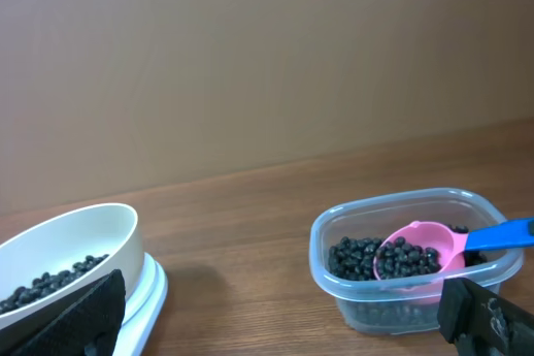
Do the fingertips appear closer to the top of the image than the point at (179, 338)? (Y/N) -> Y
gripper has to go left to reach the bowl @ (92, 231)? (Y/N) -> Y
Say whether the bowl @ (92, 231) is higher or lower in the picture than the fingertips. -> higher
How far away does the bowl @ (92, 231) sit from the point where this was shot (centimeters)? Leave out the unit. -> 40.2
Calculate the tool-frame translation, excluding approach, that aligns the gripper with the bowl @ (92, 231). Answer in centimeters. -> 23.8 to the left; 16.4 down
